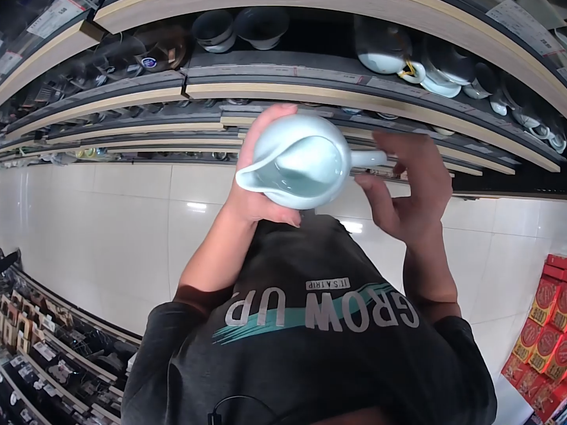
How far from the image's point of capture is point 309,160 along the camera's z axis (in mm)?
234

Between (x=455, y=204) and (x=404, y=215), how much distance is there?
1.489m

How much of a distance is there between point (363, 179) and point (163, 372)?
256mm

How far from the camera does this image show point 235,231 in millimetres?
303

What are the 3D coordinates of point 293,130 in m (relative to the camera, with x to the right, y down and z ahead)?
(0.007, -0.060, 0.170)

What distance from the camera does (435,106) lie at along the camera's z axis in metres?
0.313

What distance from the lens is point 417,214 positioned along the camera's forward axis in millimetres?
194

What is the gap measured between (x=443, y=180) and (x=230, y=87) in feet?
1.056

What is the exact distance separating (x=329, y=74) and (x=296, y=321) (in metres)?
0.318

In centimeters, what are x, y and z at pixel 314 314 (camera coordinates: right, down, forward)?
(3.2, 10.9, 24.0)

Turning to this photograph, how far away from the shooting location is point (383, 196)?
7.99 inches

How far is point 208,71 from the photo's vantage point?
1.074 ft

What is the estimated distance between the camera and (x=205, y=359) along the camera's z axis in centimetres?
18.0

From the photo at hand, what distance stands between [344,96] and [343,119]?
0.650ft

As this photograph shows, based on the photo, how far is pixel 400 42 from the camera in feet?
0.771

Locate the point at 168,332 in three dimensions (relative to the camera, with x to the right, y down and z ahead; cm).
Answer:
(-13.7, 14.3, 23.8)

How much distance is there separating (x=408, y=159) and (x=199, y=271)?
30.7cm

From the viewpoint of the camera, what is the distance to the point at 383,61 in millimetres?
266
